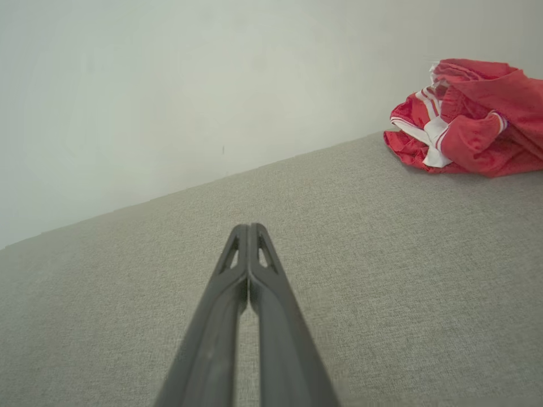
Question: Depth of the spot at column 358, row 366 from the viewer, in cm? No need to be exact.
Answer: 17 cm

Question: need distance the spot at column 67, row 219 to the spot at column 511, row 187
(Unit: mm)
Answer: 900 mm

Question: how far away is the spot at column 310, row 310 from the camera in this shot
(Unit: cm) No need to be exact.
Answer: 21 cm

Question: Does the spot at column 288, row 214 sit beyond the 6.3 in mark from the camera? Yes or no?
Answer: yes

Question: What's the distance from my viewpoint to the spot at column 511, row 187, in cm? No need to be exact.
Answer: 27 cm

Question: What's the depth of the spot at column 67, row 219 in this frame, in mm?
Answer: 717 mm

